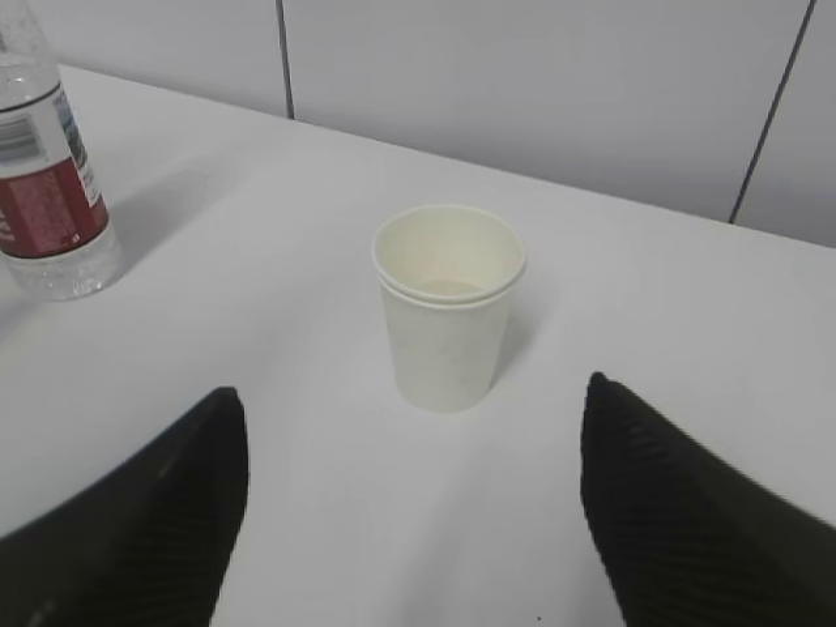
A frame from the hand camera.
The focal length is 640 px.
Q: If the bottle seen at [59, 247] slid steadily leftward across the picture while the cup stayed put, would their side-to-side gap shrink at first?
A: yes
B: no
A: B
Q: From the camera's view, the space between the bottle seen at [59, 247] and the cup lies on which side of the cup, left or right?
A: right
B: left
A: B
